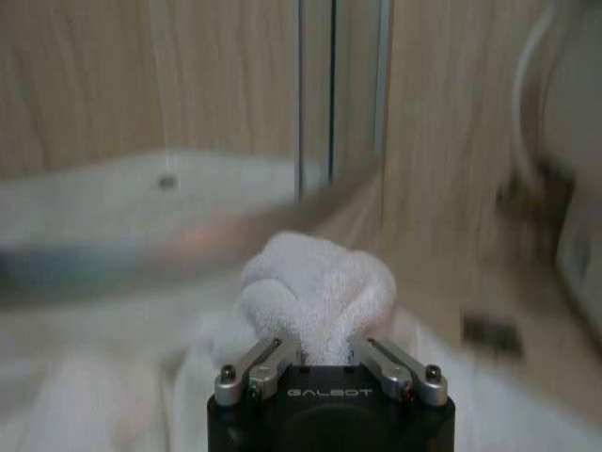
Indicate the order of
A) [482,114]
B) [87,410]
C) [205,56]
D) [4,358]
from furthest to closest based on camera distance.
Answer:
[205,56], [482,114], [4,358], [87,410]

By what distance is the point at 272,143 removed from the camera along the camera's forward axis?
98.3cm

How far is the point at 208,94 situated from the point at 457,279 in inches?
34.36

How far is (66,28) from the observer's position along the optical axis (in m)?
0.883

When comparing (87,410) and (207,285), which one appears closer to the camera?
(87,410)

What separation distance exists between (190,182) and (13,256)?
561mm

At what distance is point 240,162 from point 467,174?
2.219 feet

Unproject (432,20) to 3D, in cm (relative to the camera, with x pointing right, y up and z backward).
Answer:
(31.9, 38.8, -75.2)

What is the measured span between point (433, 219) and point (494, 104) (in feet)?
0.839

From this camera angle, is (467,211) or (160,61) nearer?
(467,211)

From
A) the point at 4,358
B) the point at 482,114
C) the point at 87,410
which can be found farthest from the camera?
the point at 482,114

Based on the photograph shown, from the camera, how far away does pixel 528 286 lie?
623 millimetres

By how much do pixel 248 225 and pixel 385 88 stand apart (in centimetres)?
56.2

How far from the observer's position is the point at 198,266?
41.2 cm

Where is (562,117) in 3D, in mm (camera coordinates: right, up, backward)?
(452, 146, -528)

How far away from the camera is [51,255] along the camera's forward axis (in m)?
0.354

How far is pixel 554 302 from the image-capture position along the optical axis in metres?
0.578

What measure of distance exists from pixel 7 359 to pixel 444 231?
88.4cm

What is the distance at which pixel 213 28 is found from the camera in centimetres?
98.1

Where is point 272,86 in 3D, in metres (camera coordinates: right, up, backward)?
(-0.097, 0.332, -0.945)

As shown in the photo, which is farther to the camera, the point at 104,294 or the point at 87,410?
the point at 104,294

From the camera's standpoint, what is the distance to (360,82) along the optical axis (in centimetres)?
84.5

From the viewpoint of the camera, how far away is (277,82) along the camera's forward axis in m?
0.936
